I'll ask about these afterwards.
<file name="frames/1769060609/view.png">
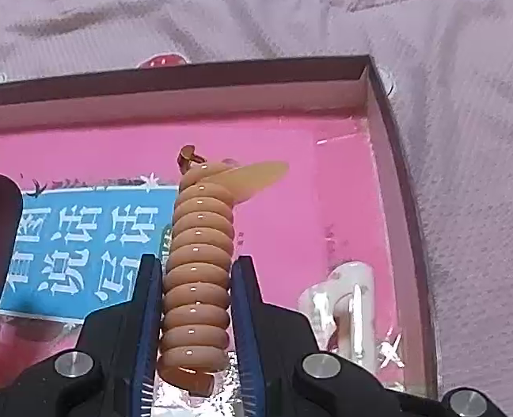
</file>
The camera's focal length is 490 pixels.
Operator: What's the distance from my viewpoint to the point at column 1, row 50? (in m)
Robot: I'd say 0.367 m.
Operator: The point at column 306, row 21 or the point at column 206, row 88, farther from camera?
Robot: The point at column 306, row 21 is more distant.
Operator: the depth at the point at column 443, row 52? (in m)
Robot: About 0.304 m.
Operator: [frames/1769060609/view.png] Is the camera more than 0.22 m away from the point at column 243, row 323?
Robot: No
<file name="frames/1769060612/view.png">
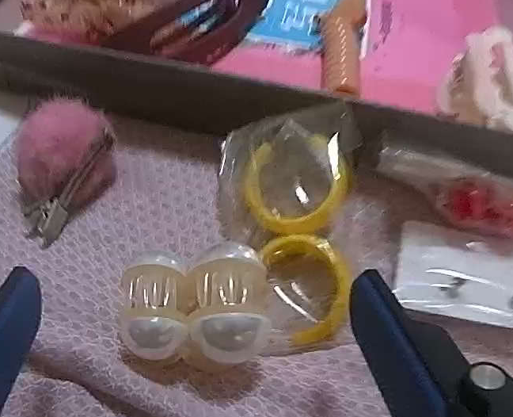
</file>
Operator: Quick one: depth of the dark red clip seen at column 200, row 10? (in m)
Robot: Somewhere near 0.226 m.
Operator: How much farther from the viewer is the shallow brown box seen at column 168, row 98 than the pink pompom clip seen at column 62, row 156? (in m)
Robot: Depth difference is 0.028 m.
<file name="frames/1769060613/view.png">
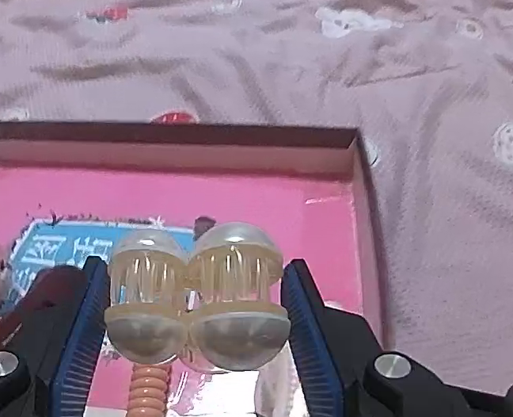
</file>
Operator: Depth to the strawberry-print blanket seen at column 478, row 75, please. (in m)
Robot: Looks like 0.413 m.
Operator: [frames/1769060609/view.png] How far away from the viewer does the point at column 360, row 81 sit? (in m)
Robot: Roughly 0.280 m.
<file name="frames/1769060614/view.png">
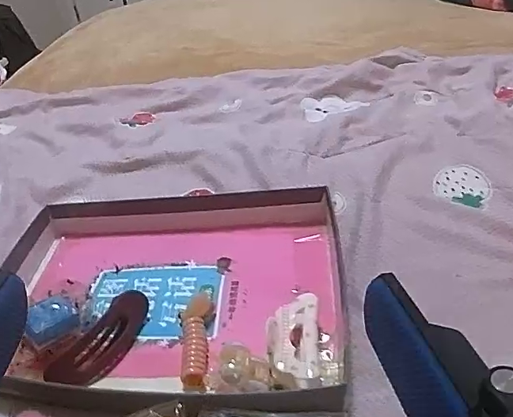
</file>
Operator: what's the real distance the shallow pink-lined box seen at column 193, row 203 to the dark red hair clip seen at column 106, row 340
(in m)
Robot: About 0.173 m.
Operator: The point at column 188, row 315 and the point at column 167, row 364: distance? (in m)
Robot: I get 0.043 m.
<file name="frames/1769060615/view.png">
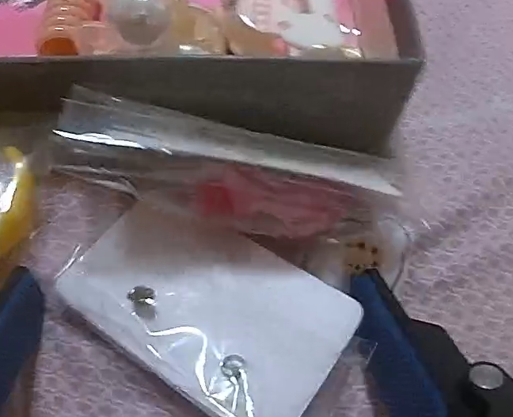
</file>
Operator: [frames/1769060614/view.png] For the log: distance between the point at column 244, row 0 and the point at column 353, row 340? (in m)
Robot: Around 1.318 m.
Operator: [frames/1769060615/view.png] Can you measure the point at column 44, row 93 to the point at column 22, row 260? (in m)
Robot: About 0.044 m, straight-line.
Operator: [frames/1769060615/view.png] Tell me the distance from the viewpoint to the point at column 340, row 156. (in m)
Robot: Looks like 0.119 m.
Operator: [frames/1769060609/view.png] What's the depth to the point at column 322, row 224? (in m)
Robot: Somewhere near 0.245 m.
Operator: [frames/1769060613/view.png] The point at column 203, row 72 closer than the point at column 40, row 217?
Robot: No
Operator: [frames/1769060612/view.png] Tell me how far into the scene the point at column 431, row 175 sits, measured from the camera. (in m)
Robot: 0.163 m.
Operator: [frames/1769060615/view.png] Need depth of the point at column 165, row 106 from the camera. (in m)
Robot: It's about 0.117 m away.
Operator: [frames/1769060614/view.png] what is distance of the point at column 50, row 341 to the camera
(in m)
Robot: Approximately 0.339 m.
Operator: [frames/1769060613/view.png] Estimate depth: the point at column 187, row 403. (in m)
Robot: Estimated at 0.225 m.
